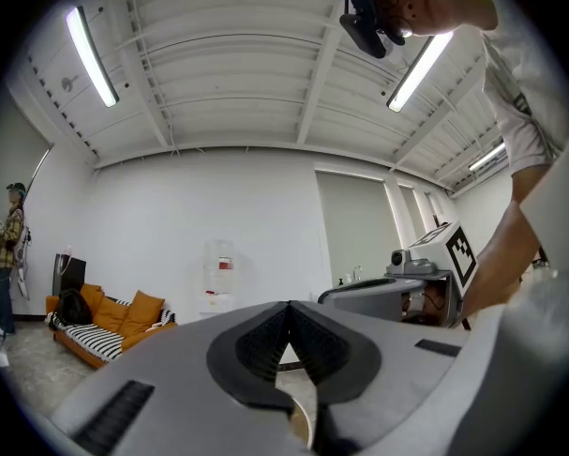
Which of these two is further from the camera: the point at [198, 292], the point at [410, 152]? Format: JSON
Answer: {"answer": "point at [410, 152]"}
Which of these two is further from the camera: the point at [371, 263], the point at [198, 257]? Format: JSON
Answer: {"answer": "point at [371, 263]"}
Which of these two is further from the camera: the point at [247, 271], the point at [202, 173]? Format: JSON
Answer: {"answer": "point at [202, 173]"}
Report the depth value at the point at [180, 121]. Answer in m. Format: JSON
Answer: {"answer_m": 1.49}
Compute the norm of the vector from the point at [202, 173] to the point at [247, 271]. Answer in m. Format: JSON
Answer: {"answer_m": 1.49}
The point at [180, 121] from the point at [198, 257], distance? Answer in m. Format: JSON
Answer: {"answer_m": 1.95}
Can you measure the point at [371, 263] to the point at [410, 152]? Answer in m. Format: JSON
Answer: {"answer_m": 2.14}
